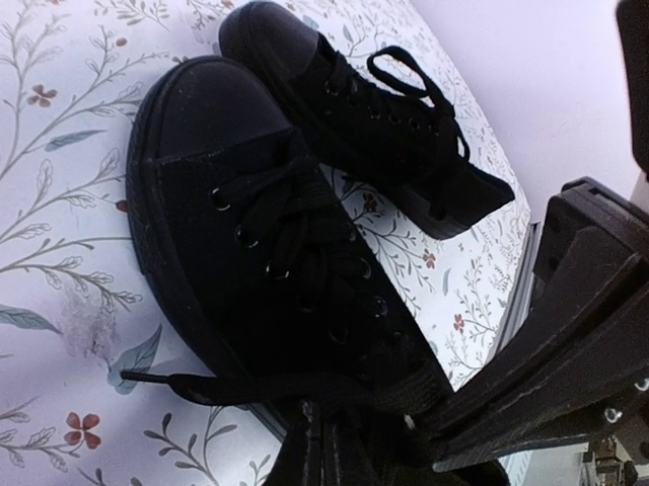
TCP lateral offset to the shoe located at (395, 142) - Right 4.5 centimetres
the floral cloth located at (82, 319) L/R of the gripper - Left
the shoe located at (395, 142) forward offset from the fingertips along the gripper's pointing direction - 14.9 centimetres
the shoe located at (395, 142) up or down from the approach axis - Up
